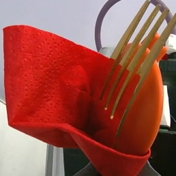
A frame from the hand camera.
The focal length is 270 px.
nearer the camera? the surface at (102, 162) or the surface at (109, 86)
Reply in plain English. That would be the surface at (102, 162).
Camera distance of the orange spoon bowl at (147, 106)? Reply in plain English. Estimated at 0.098 m.
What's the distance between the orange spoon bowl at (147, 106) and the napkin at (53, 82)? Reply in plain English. roughly 0.039 m
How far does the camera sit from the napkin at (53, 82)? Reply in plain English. 0.111 m from the camera.
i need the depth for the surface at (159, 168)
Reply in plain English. The camera is 0.194 m from the surface at (159, 168).
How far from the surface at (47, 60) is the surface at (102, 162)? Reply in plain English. The distance is about 0.045 m.
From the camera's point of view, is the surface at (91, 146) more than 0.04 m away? Yes.
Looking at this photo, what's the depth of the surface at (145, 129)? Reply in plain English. The depth is 0.098 m.
